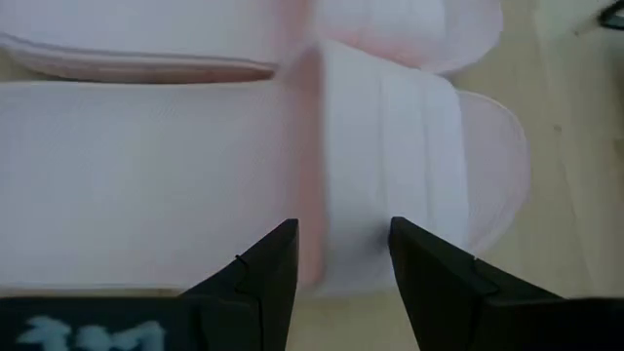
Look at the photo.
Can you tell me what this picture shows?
Two black gripper fingers reach toward a pair of pale, slipper-like items lying side by side on a light tan surface.
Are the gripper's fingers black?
Yes, both of the gripper's fingers are black.
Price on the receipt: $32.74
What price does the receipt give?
$32.74
For this image, determine the depth of the strap located at (391, 167). [metres] Answer in JSON.
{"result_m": 0.118}
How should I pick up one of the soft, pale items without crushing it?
Pinch it gently by the band across it and lift slowly so the soft material doesn't get creased.
